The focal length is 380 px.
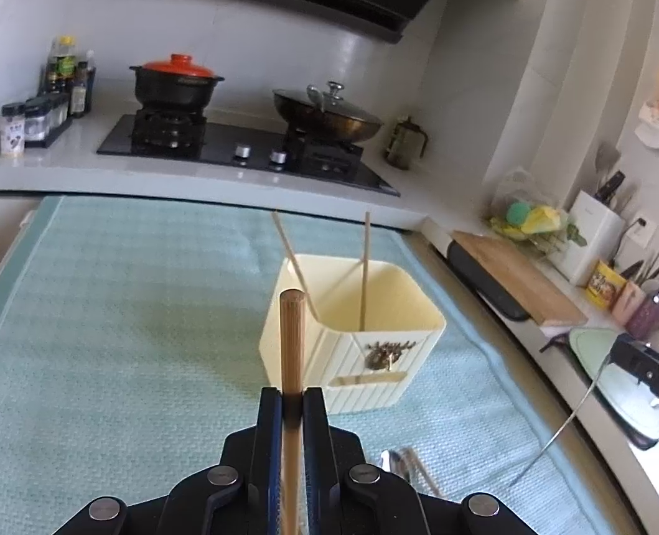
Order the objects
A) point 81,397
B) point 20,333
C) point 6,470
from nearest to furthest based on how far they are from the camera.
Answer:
1. point 6,470
2. point 81,397
3. point 20,333

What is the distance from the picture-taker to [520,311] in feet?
2.124

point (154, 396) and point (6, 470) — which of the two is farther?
point (154, 396)

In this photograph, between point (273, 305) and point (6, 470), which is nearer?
point (6, 470)

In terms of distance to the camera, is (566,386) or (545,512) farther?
(566,386)

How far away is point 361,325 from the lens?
1.484 ft

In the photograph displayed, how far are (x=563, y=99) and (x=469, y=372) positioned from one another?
37.34 inches

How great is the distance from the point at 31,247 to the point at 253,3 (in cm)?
99.0

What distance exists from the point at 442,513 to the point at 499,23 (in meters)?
1.314

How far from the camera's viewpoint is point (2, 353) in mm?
293

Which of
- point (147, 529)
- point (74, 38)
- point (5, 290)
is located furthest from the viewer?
point (74, 38)

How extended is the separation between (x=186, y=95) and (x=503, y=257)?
82.2 centimetres

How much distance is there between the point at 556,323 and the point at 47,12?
137.5 centimetres

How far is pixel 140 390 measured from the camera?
33.7 cm

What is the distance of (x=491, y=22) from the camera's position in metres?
0.973

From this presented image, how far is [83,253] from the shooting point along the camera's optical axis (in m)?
0.481

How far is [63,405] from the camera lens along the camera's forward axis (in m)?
0.284

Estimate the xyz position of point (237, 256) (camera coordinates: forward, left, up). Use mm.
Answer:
(605, 147, 18)

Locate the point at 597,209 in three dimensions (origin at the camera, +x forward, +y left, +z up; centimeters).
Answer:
(87.5, -75.2, 17.8)

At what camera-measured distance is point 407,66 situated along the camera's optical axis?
4.174 ft

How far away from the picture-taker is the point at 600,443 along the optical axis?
1.466 ft

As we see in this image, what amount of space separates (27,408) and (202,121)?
801 millimetres

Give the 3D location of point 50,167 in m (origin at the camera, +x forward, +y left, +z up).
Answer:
(0.564, 0.512, 0.202)
